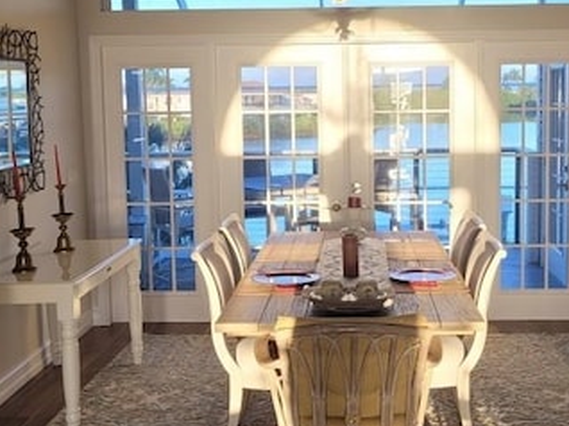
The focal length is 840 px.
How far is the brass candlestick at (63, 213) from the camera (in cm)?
472.3
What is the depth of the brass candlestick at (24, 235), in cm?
418.8
